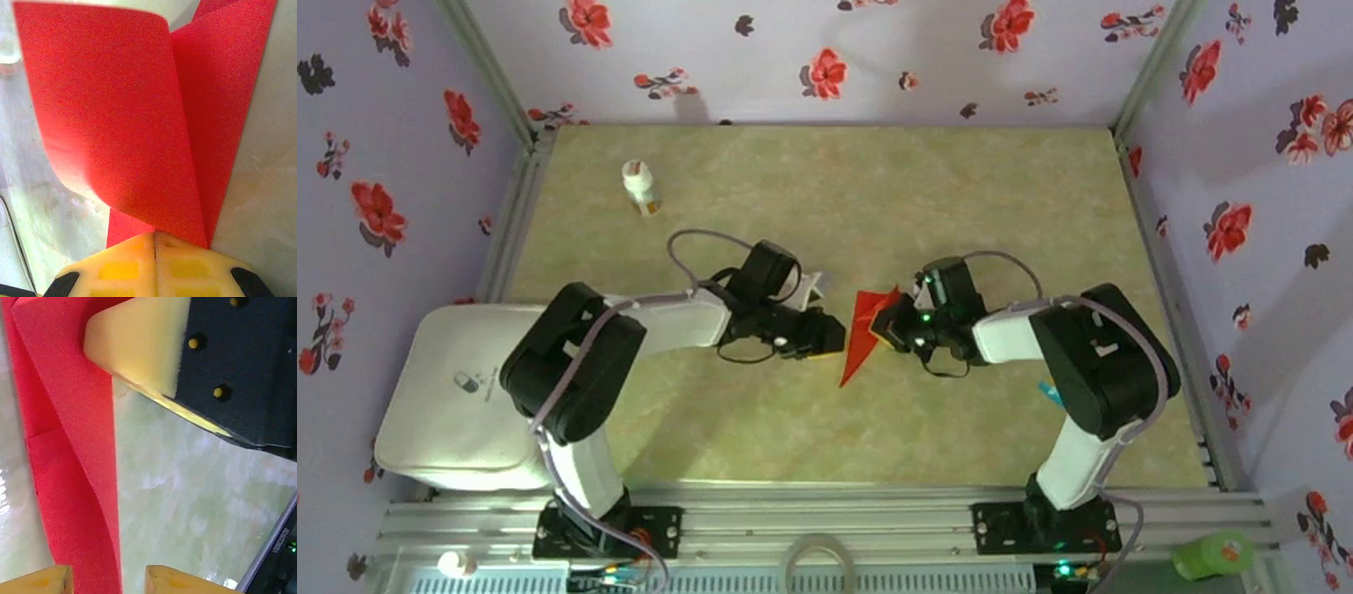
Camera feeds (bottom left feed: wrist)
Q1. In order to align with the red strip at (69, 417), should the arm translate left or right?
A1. Left, as far as I can tell.

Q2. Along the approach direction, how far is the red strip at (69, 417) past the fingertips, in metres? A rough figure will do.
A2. Roughly 0.04 metres ahead of the tips.

